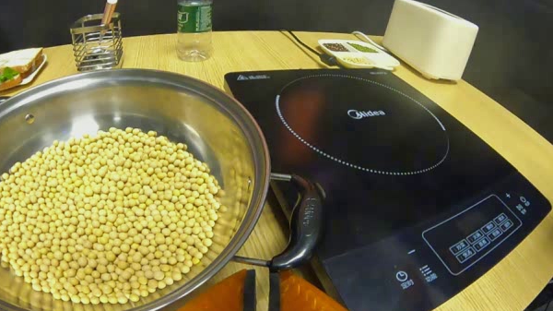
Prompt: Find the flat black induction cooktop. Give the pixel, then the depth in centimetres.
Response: 397,179, 23.9 cm

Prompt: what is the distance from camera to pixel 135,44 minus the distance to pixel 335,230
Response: 35.0 cm

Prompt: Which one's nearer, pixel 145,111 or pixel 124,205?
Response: pixel 124,205

